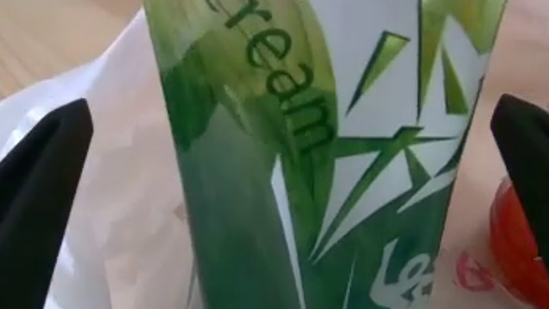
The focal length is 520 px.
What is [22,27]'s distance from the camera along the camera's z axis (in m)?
0.394

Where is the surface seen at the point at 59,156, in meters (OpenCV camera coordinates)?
(-0.043, 0.000, 0.101)

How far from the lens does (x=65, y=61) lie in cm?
35.1

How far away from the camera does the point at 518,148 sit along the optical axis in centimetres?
11.8

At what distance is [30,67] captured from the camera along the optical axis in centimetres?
34.7

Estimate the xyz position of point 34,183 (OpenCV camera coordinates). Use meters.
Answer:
(-0.043, 0.005, 0.091)

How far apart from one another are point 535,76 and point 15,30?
363 mm

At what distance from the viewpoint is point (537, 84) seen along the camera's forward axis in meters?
0.276

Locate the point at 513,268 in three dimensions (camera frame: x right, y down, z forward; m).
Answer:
(0.087, 0.042, 0.194)

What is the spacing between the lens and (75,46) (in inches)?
14.45

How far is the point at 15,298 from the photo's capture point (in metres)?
0.082

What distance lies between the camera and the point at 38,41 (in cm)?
37.4

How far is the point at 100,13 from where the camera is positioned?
16.06 inches
